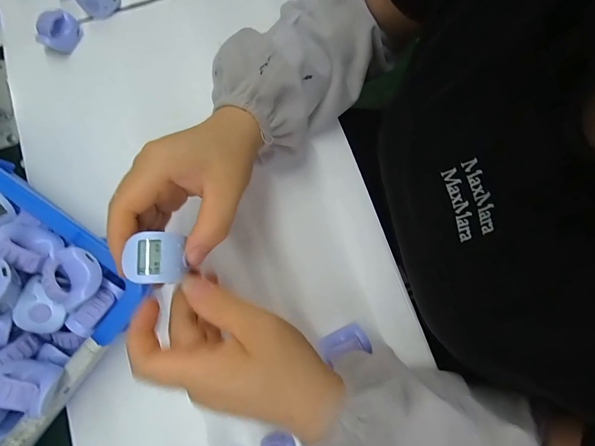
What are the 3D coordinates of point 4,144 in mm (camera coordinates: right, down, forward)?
(-294, -79, 337)

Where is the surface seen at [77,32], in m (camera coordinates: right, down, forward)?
(-0.229, -0.198, 0.348)

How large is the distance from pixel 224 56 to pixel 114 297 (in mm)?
203

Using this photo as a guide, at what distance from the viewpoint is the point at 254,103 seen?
0.245 meters

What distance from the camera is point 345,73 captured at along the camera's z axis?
0.301 meters

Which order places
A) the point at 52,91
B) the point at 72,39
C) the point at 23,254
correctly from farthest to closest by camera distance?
the point at 52,91, the point at 72,39, the point at 23,254

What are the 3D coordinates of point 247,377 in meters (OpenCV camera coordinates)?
(-0.028, 0.086, 0.188)

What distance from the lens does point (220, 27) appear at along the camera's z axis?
42.5 cm

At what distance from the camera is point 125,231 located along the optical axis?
0.662ft

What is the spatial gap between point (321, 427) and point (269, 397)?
37 millimetres

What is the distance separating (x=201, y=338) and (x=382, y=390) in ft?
0.385

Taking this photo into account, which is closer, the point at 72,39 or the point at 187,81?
the point at 72,39

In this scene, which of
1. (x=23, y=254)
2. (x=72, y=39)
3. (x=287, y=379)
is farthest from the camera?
(x=72, y=39)

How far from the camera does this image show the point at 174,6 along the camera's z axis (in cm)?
37.9

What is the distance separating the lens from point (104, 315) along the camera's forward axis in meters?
0.240

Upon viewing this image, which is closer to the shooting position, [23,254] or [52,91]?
[23,254]

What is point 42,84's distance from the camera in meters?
0.415

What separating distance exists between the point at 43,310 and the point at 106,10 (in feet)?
1.046

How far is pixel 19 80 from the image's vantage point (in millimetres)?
403

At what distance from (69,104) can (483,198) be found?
1.651ft

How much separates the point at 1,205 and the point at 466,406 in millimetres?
366

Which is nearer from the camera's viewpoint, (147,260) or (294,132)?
(147,260)

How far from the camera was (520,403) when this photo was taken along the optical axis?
0.238 meters
